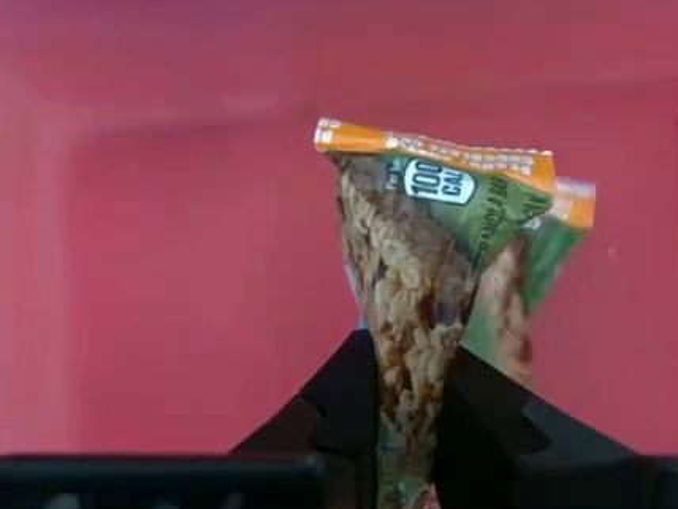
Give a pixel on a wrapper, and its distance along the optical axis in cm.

(393, 371), 8.1 centimeters

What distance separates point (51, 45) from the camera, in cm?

17.2

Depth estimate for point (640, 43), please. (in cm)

16.8

